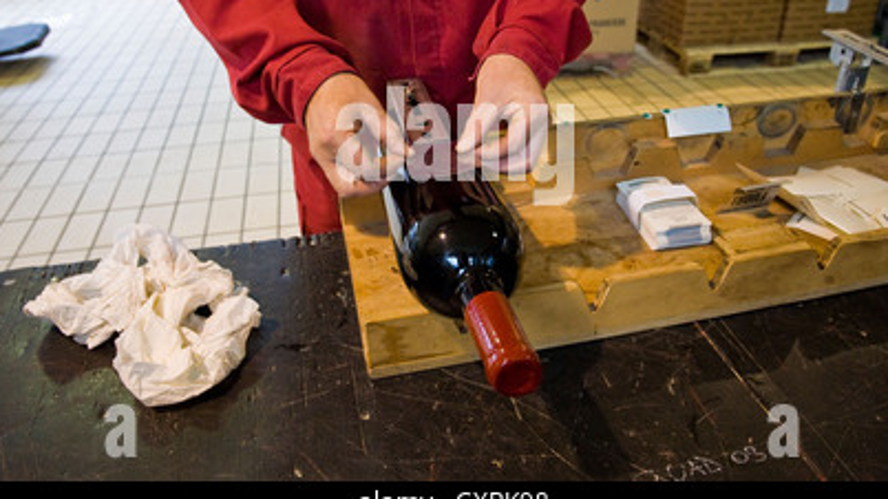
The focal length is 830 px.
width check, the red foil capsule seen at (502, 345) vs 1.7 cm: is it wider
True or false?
true

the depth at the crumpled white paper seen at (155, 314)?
around 79.7 cm

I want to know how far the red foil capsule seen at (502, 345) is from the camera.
around 63.8 cm

